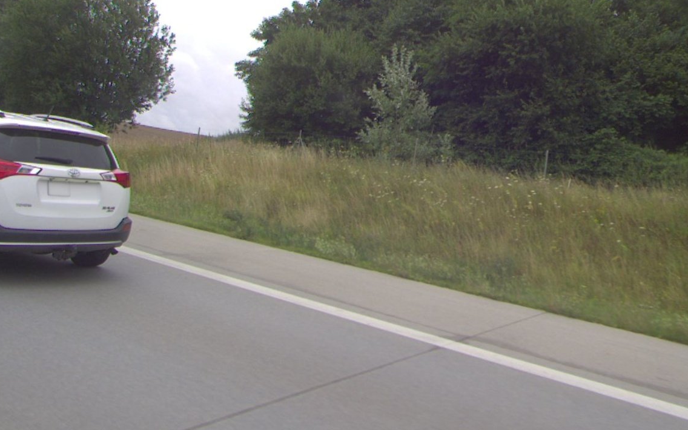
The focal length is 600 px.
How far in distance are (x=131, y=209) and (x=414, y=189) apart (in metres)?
11.8

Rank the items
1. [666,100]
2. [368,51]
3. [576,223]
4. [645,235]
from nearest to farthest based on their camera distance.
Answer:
1. [645,235]
2. [576,223]
3. [666,100]
4. [368,51]

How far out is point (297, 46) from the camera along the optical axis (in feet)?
123

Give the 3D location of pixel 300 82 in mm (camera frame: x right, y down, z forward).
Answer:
(-2642, -7934, 37503)

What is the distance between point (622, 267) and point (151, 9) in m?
34.8

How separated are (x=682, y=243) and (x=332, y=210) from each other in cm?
895

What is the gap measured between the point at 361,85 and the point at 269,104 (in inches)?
225

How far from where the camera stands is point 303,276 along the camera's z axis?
864cm

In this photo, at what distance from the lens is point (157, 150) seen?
24.6 m

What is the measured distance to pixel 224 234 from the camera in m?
12.4

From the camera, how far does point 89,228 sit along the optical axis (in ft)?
17.6

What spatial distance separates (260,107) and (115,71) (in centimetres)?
842

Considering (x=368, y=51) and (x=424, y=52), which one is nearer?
(x=424, y=52)

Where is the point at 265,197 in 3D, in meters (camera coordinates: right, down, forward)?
(-2.22, -0.51, 17.92)

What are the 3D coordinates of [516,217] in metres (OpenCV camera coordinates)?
(4.14, 0.07, 13.94)

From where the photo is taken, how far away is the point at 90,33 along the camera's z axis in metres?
36.2

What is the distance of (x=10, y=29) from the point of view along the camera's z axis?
34523 millimetres

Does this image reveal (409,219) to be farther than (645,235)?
Yes

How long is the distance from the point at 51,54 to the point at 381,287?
31648 millimetres

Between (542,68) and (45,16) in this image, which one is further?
(45,16)

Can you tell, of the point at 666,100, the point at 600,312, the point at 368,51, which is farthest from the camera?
the point at 368,51

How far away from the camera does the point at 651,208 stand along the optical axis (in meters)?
13.0

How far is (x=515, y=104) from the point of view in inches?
1087
